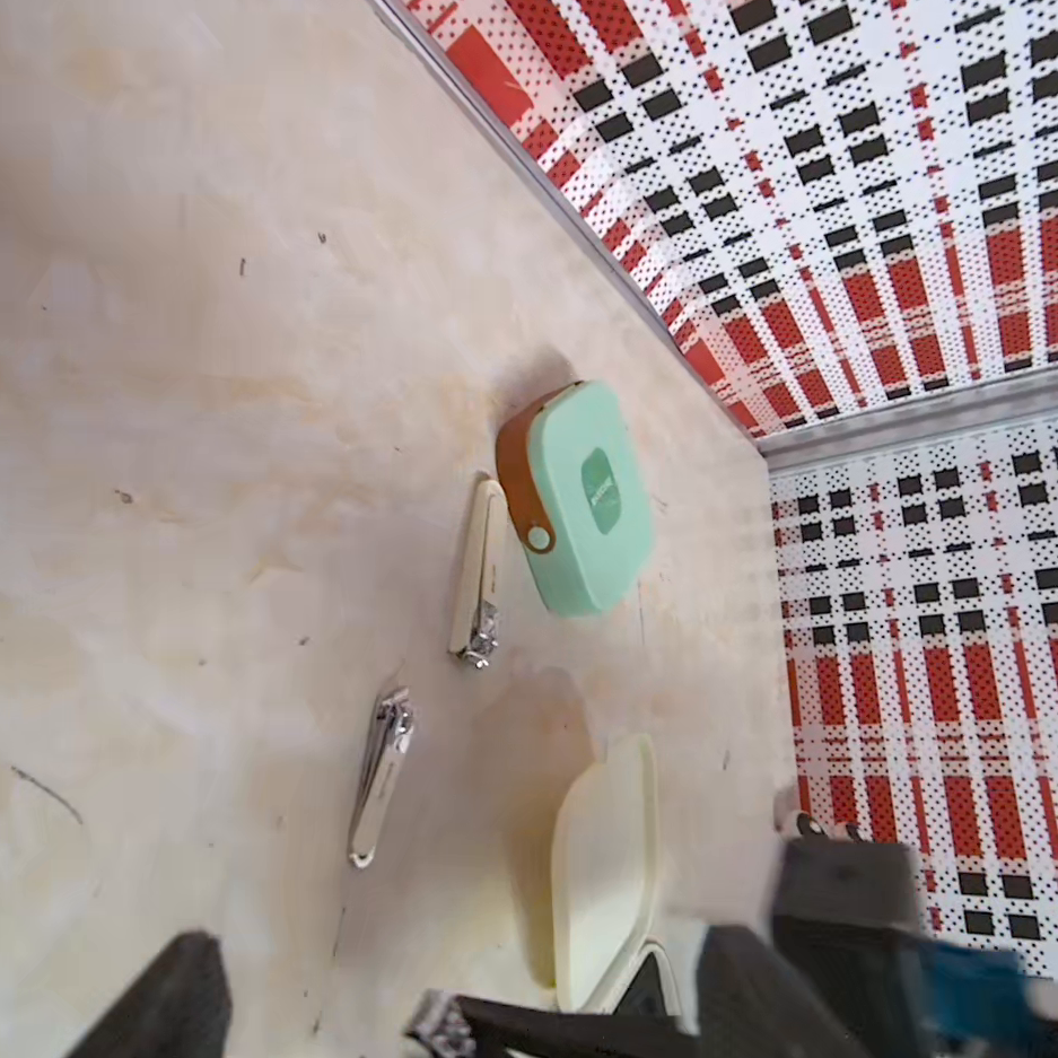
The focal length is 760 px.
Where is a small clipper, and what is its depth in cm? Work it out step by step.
Location: (474, 622)
Edges: (471, 665), (493, 480)
Span in the image = √((493 − 471)² + (665 − 480)²) = 186 px
Real span ≈ 8.8 cm
Depth = focal length × real span ÷ span in the image = 760 × 8.8 ÷ 186 = 36.0 cm
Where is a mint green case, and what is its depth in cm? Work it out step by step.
Location: (587, 477)
Edges: (588, 382), (588, 614)
Span in the image = 614 − 382 = 232 px
Real span ≈ 12.3 cm
Depth = focal length × real span ÷ span in the image = 760 × 12.3 ÷ 232 = 40.3 cm
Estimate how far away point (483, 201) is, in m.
0.417
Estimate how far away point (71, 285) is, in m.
0.217
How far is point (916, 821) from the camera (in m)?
0.736
